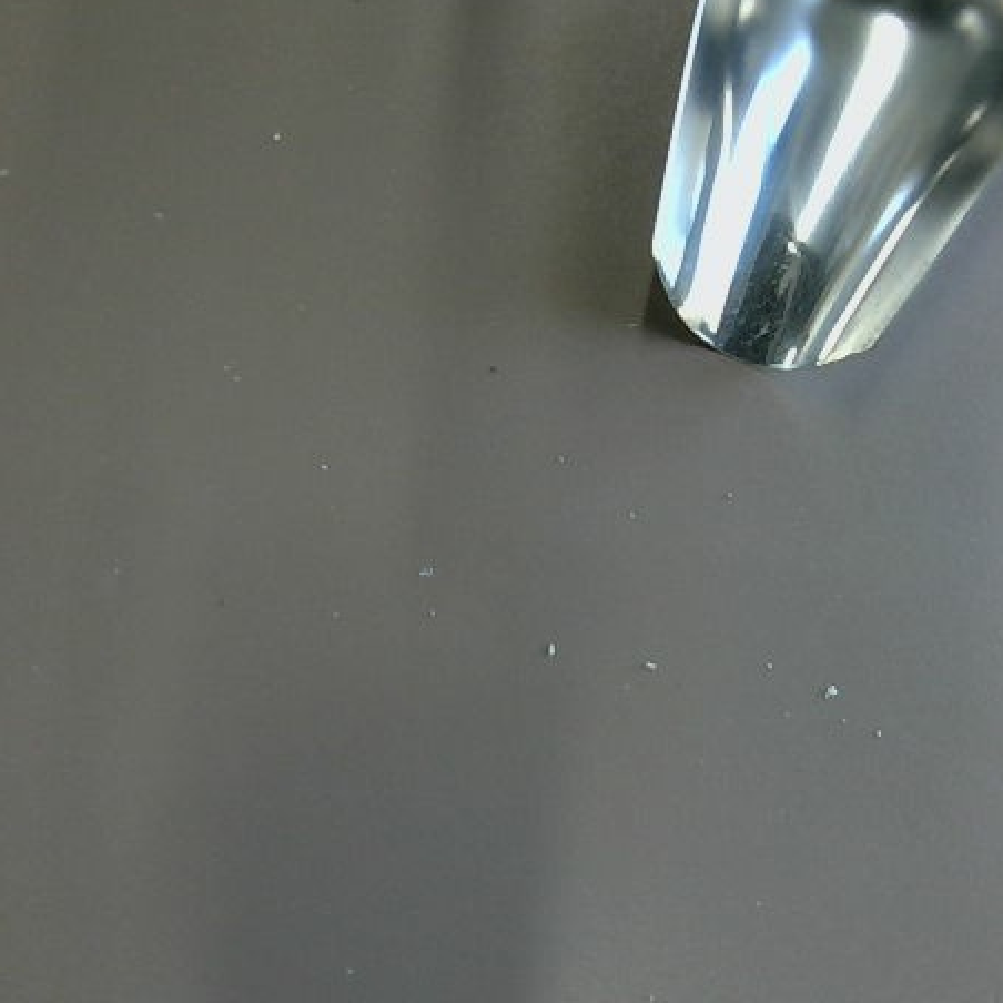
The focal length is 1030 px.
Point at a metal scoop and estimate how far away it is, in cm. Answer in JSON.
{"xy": [866, 72], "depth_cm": 29.1}
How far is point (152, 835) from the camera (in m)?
0.294
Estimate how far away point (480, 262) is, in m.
0.308
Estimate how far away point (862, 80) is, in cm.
29.1
